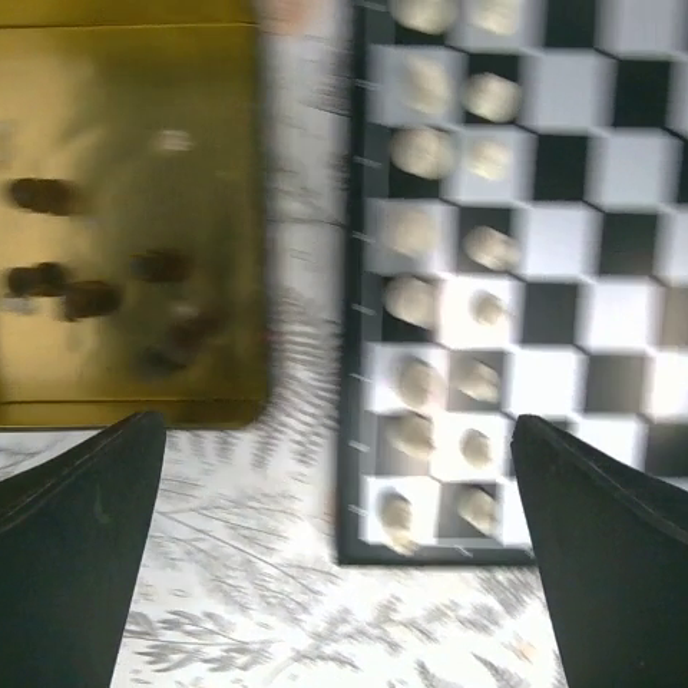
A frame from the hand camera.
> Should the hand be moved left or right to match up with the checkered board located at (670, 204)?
Should be right.
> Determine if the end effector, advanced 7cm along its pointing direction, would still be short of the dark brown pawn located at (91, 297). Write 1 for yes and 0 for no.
1
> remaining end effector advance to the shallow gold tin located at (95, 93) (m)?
About 0.180m along the axis.
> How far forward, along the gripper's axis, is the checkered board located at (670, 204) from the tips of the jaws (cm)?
Roughly 14.0cm ahead of the tips.
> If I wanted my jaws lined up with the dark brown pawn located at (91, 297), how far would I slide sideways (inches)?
Just about 4.6in left.
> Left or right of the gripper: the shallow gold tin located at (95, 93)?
Left, I think.
